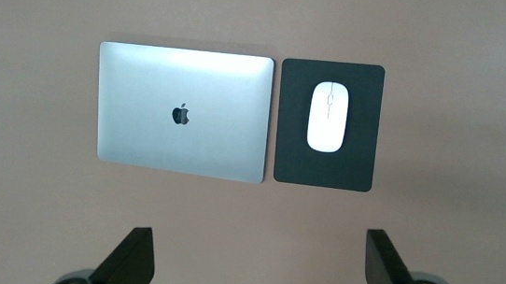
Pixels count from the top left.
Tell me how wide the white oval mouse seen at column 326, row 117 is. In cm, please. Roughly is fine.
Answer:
About 6 centimeters.
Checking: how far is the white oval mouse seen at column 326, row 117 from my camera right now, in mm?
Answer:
About 581 millimeters.
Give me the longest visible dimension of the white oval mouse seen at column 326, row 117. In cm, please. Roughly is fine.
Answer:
About 11 centimeters.
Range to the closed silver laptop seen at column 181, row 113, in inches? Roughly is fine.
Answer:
About 24 inches.
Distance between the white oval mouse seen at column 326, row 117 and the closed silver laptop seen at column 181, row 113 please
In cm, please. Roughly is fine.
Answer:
About 24 centimeters.
